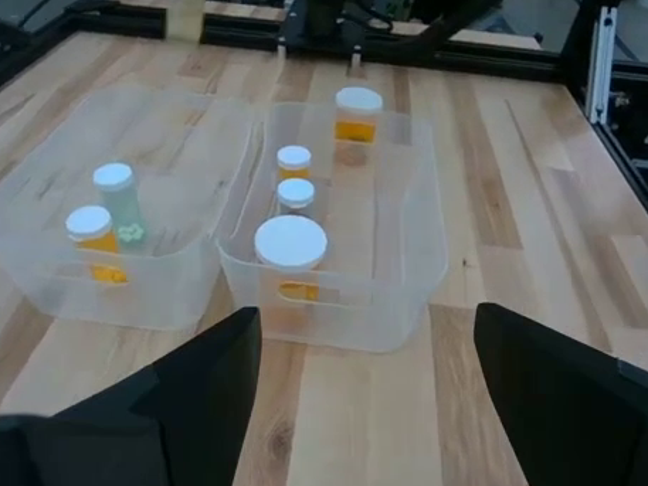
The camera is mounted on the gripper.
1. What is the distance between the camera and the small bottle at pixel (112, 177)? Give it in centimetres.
Around 32.5 centimetres.
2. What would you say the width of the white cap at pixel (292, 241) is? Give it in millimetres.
44 millimetres wide.
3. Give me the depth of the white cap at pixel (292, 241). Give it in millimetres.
The depth is 287 millimetres.
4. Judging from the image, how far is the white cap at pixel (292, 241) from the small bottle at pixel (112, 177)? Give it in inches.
Looks like 5.6 inches.
